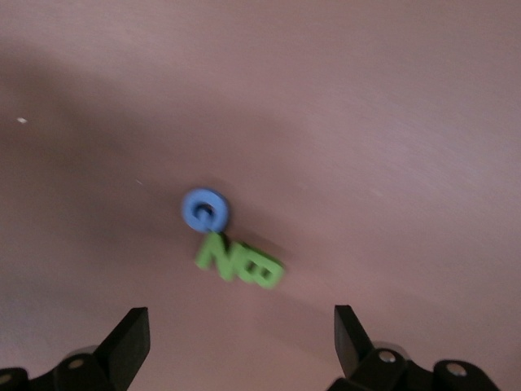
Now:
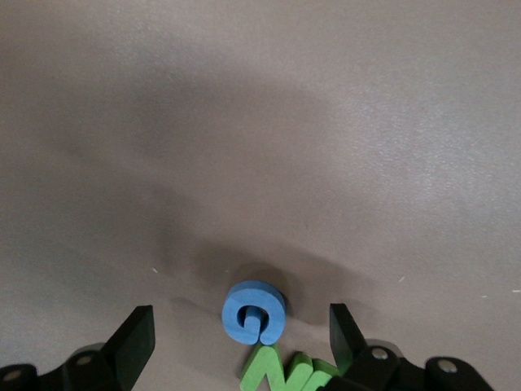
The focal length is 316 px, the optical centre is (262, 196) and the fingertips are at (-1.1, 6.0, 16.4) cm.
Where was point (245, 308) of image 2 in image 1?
[199, 206]
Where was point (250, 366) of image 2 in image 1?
[202, 248]
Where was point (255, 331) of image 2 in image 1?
[205, 221]
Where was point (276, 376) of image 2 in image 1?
[221, 255]
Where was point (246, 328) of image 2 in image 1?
[198, 219]
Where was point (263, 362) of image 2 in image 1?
[211, 244]
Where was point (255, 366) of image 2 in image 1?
[206, 246]
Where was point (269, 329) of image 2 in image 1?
[216, 221]
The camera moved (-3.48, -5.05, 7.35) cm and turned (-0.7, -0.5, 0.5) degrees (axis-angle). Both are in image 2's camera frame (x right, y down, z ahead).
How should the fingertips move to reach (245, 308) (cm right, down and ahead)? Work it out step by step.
Match in image 1: (199, 206)
Lens distortion: small
Without the rotation = (199, 206) rotated by (0.7, 0.5, -0.5) degrees = (202, 203)
Shift in y = 203 − 308 = -105 px
Pixels from centre = 203 − 196 = 7 px
Depth = (focal length × move down − pixels from centre × move ahead) ÷ shift = (316 × (-5.05) − 7 × 7.35) ÷ (-105) = (-1595.8 − 51.45) ÷ (-105) = -1647.25 ÷ (-105) = 15.7 cm
Right of the camera = (x − centre x) × depth ÷ focal length = (245 − 262) × 15.7 ÷ 316 = -0.8 cm
Down from the camera = (y − centre y) × depth ÷ focal length = (308 − 196) × 15.7 ÷ 316 = 5.6 cm
From the fingertips = (right, down, depth) − fingertips = (-0.8, 5.6, 15.7) − (-1.1, 6.0, 16.4) = (0.3, -0.4, -0.7) cm
Between the fingers? yes
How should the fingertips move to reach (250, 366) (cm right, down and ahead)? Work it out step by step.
Match in image 1: (202, 248)
Lens distortion: small
Without the rotation = (202, 248) rotated by (0.7, 0.5, -0.5) degrees = (205, 244)
Shift in y = 244 − 366 = -122 px
Pixels from centre = 244 − 196 = 48 px
Depth = (focal length × move down − pixels from centre × move ahead) ÷ shift = (316 × (-5.05) − 48 × 7.35) ÷ (-122) = (-1595.8 − 352.8) ÷ (-122) = -1948.6 ÷ (-122) = 16.0 cm
Right of the camera = (x − centre x) × depth ÷ focal length = (250 − 262) × 16.0 ÷ 316 = -0.6 cm
Down from the camera = (y − centre y) × depth ÷ focal length = (366 − 196) × 16.0 ÷ 316 = 8.6 cm
From the fingertips = (right, down, depth) − fingertips = (-0.6, 8.6, 16.0) − (-1.1, 6.0, 16.4) = (0.5, 2.6, -0.4) cm
Between the fingers? no
